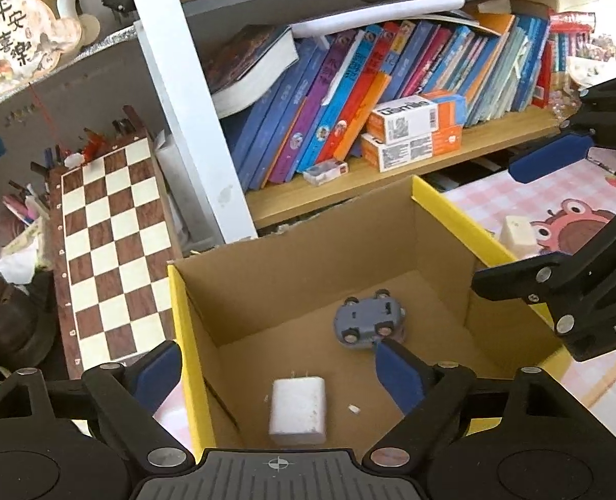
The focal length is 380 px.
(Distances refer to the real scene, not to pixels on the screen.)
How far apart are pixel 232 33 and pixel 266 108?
8.36 inches

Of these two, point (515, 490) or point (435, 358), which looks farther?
point (435, 358)

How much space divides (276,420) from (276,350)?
0.094m

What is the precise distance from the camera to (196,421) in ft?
0.625

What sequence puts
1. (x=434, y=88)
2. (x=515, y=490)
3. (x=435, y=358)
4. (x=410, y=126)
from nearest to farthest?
(x=515, y=490), (x=435, y=358), (x=410, y=126), (x=434, y=88)

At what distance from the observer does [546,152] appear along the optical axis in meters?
0.174

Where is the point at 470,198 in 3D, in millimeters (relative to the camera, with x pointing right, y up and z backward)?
(231, 73, -502)

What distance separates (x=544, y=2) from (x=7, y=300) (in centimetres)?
96.3

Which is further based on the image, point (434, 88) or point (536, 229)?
point (434, 88)

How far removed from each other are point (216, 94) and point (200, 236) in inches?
8.42

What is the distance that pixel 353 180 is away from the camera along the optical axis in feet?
1.663

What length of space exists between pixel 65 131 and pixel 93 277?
1.199ft

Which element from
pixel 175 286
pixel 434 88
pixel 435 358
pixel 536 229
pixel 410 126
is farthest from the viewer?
pixel 434 88

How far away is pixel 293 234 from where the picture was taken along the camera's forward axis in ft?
1.083

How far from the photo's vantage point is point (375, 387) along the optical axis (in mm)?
315

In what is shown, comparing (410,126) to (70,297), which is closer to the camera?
(70,297)

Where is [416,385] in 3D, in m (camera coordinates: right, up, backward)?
(0.031, -0.038, -0.100)

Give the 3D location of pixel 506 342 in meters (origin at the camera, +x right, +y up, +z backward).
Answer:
(0.165, -0.075, -0.277)

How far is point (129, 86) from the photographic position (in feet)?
1.814

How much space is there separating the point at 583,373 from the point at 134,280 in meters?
0.447

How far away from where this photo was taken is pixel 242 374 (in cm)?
34.8

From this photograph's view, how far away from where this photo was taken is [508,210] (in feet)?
1.535

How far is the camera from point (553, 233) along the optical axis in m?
0.418
